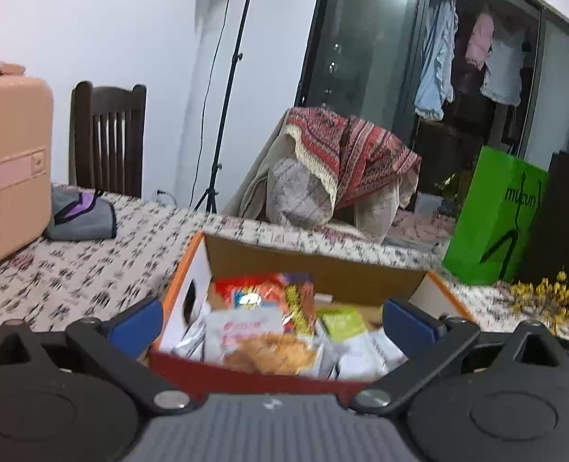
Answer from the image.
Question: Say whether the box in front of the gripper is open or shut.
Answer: The box is open at the top.

Question: Estimate the depth separation of the spot at <394, 168> relative to the point at pixel <81, 216>. Report lengths in centimeters. Tell me briefly.
Answer: About 67.4 centimetres.

Question: depth of the point at pixel <268, 346>
Report lengths in centimeters. Tell me briefly.
Answer: Maybe 25.6 centimetres.

Question: From where the camera stands, is the spot at <347, 339> or the spot at <91, 172> closer? Answer in a sentence.
Answer: The nearer one is the spot at <347, 339>.

Question: Give the depth of the red packet at pixel <265, 293> relative to the camera. Report lengths in centimeters. Tell me briefly.
Answer: Around 34.2 centimetres.

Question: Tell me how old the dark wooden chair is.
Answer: Can't tell its age from the photo

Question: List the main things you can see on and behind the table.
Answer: Box of packets, chair, draped blanket, green bag, hanging clothes

